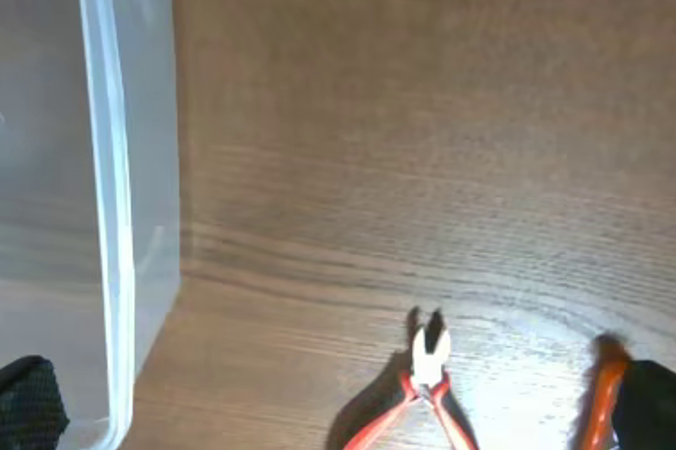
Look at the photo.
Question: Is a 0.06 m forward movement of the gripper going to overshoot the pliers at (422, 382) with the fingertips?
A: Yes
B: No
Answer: B

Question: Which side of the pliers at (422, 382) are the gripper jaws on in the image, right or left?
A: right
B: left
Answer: B

